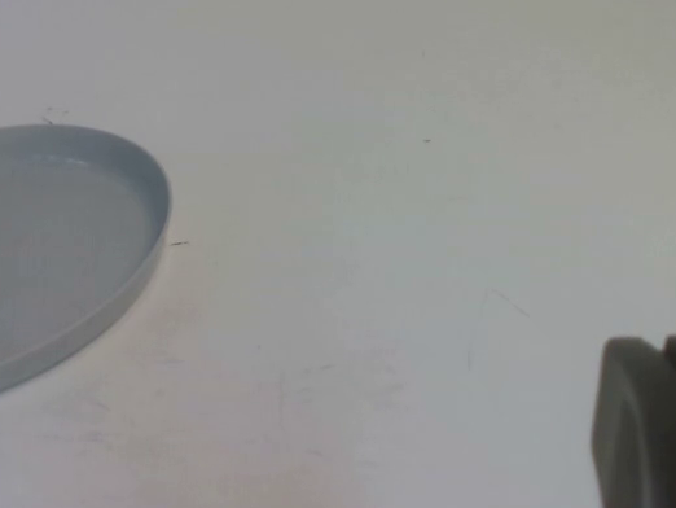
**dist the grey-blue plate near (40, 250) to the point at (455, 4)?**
~0.364 meters

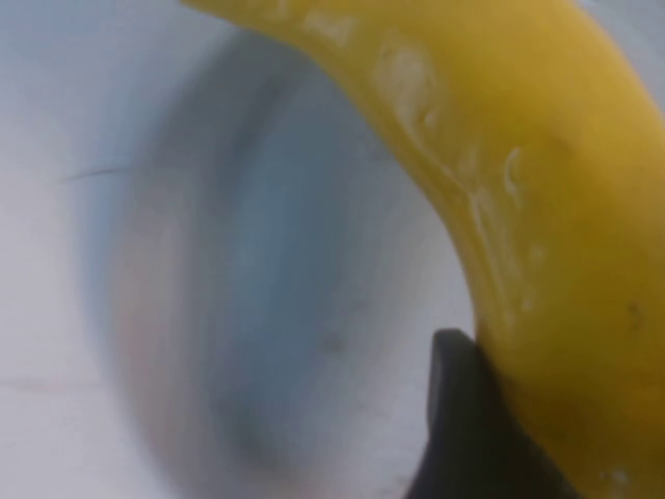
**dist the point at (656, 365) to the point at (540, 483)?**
~0.051 meters

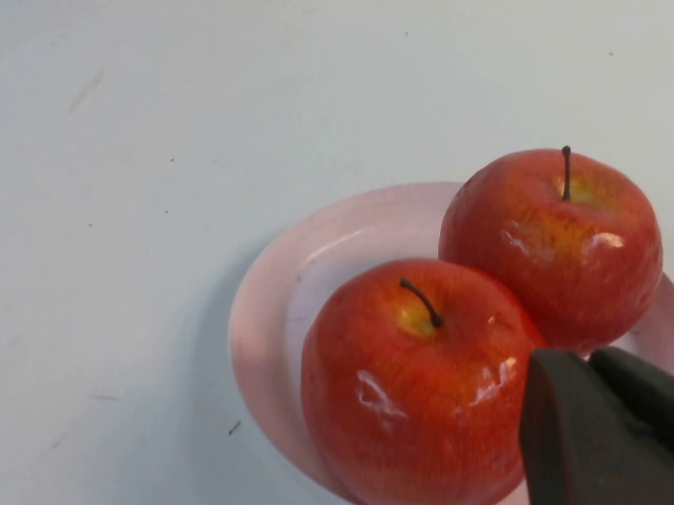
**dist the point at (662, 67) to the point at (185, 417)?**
~0.393 meters

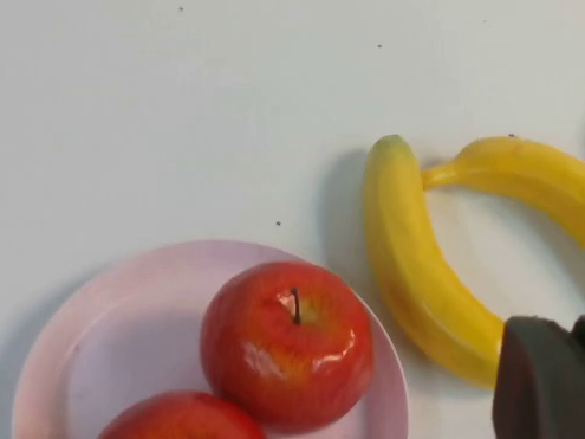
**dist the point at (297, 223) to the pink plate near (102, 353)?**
~0.136 meters

